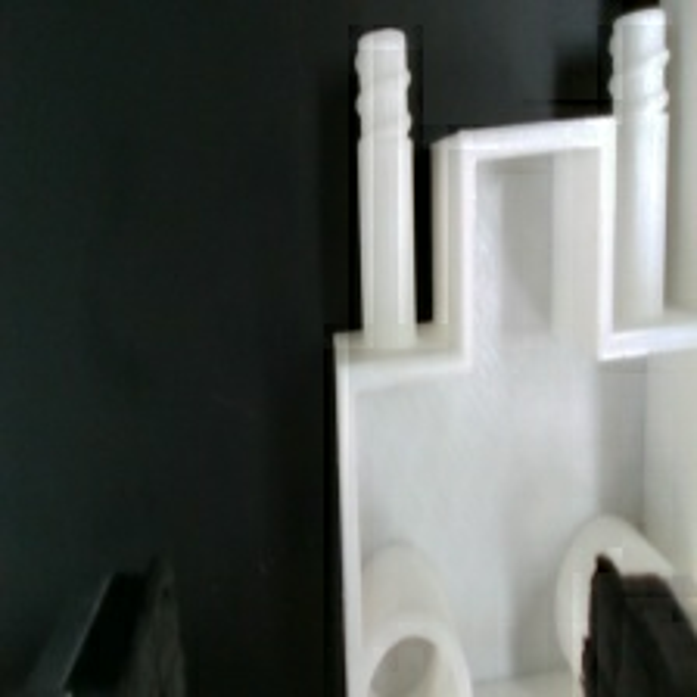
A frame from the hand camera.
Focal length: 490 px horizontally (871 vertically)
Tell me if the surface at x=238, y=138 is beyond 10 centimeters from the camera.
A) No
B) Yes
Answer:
B
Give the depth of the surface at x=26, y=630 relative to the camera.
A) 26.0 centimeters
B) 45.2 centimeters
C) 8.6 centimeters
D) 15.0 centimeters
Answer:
D
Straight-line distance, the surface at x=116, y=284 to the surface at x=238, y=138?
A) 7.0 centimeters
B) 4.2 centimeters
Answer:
B
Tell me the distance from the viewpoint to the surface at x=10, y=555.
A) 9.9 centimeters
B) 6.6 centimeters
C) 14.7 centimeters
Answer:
C
